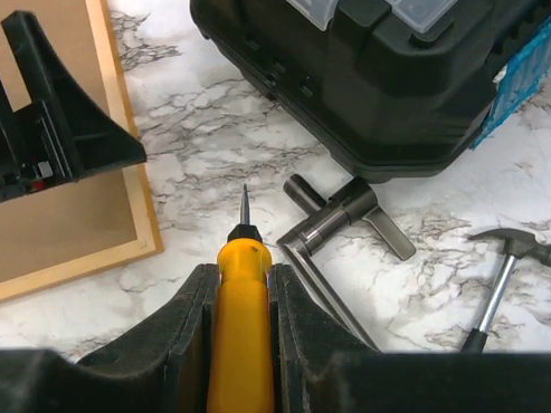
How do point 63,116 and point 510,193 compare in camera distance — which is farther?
point 510,193

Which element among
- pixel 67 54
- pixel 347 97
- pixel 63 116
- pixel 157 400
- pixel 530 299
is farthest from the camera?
pixel 67 54

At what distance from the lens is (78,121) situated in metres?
0.286

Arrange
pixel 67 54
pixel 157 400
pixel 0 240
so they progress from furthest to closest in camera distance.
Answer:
pixel 67 54
pixel 0 240
pixel 157 400

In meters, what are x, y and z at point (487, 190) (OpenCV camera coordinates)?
(0.177, -0.013, 0.369)

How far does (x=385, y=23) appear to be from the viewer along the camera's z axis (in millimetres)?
186

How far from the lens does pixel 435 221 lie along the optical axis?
369 mm

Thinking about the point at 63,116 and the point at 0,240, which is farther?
the point at 0,240

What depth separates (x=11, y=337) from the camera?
15.46 inches

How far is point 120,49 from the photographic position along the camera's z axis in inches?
17.14

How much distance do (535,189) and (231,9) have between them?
281mm

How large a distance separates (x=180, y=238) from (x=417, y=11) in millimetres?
276

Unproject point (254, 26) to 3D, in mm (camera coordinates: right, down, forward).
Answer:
(-13, -111, 271)

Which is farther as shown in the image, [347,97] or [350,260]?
[350,260]

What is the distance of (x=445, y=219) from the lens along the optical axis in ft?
1.209

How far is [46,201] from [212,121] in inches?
6.79

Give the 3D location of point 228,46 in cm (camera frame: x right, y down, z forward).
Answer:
(-3.2, -10.9, 30.1)

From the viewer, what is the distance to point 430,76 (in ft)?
0.629

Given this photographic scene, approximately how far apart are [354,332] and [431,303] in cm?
7.4

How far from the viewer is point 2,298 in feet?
1.272

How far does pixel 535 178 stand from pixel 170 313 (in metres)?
0.363

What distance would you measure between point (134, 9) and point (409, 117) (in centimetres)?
34.1

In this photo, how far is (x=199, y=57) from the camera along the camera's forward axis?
1.391 feet
